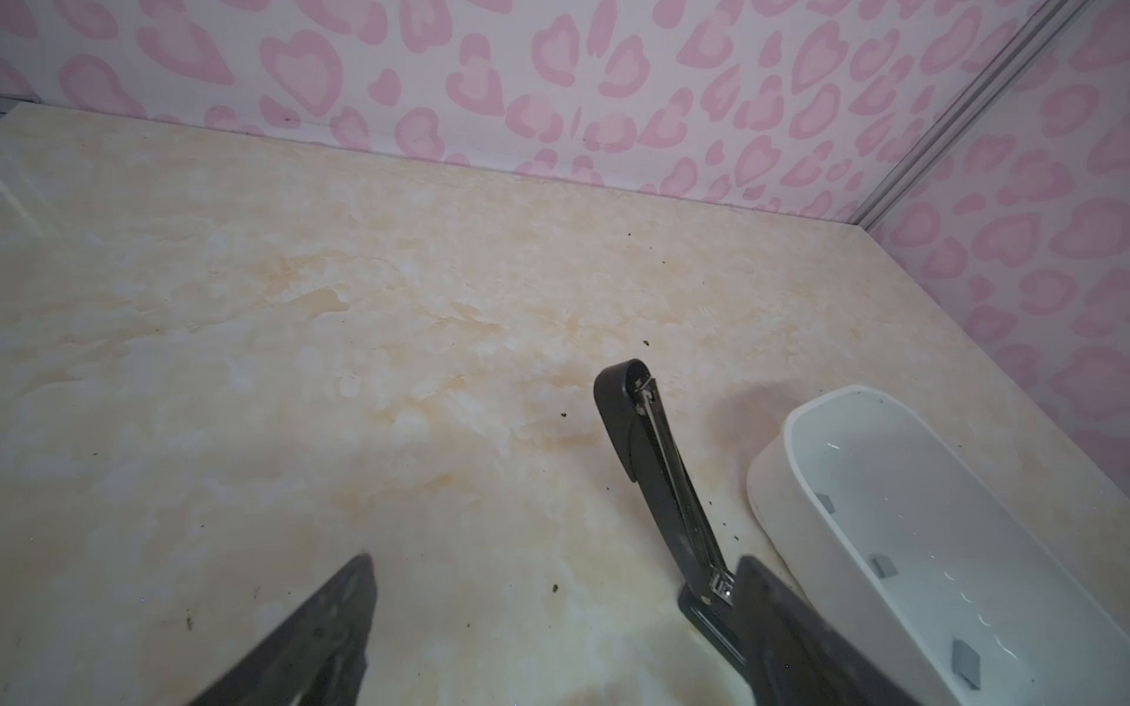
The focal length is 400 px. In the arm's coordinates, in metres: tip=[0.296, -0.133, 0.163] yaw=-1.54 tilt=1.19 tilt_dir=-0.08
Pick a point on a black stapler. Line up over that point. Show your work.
Black stapler: at (661, 465)
Where the gripper would land: (468, 657)
Error right in the image: about 0.085 m
Error up in the image: about 0.072 m
Image right, in the arm's axes = (cos(yaw), sin(yaw)) = (cos(-1.54), sin(-1.54)) = (0.031, -1.000)
Image up, in the arm's axes = (-sin(yaw), cos(yaw)) = (1.000, 0.031)
Move = error right * image right + error up * image up = 0.085 * (0.031, -1.000) + 0.072 * (1.000, 0.031) = (0.075, -0.083) m
Goal = tip + move = (0.296, -0.133) + (0.075, -0.083) = (0.371, -0.216) m
Length of the move = sqrt(0.075^2 + (-0.083)^2) = 0.112 m
Lined up before the move (within 0.02 m)? 0.112 >= 0.02, so no
